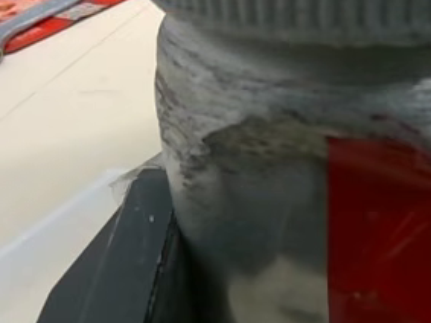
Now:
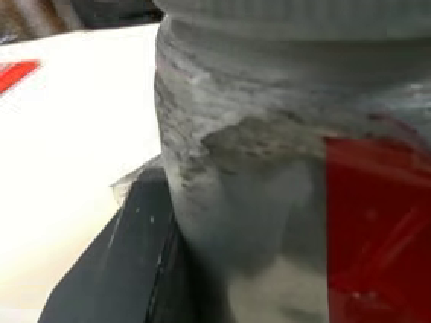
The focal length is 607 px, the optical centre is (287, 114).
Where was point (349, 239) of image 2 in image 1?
on the gripper
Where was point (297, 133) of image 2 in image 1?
moved
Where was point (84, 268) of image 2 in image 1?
on the gripper
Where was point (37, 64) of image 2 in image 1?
out of view
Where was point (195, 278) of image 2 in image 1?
on the gripper
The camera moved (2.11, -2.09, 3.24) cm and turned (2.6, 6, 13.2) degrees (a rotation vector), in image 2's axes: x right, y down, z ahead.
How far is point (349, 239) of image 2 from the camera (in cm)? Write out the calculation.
In image 1: it moves with the camera, so can't triangulate
Depth ≈ 5.9 cm
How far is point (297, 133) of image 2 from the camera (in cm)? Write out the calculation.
In image 1: it moved, so can't triangulate
Depth ≈ 5.6 cm
